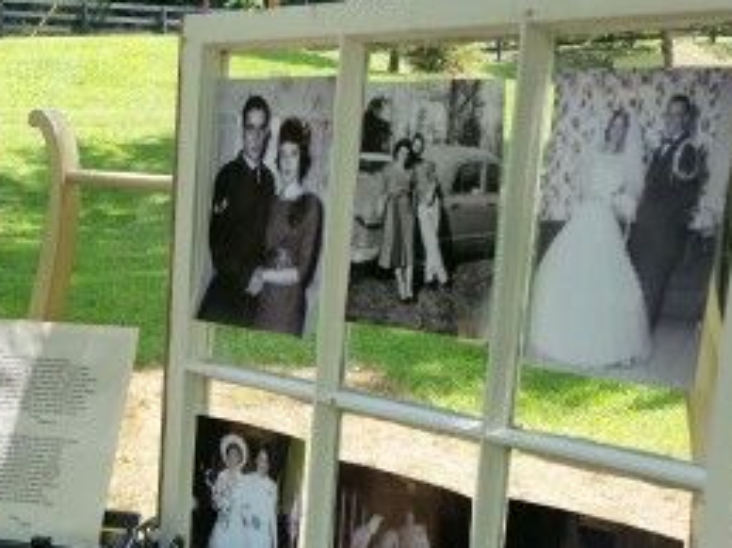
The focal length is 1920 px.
what is distance of the surface at (202,518) to the camera
Use a full sentence. Answer: Measured from the camera, the surface at (202,518) is 1.94 m away.
Can you tell how far the surface at (442,238) is from the camera? Use a full sentence. Answer: Seen from the camera, the surface at (442,238) lies at a depth of 1.65 m.
Relative to the black and white photograph at (631,221), how far back does the surface at (334,405) sit? Use a full sentence. Answer: Along the optical axis, the surface at (334,405) lies beyond the black and white photograph at (631,221) by 0.26 m.
Report the depth value at the surface at (674,264). Use a full sentence. Answer: In camera coordinates, the surface at (674,264) has a depth of 1.48 m.
If you measured straight from the black and white photograph at (631,221) to the surface at (674,264) with a ruler, what would you get? Use a full sentence. Answer: The Euclidean distance from the black and white photograph at (631,221) to the surface at (674,264) measures 0.05 m.
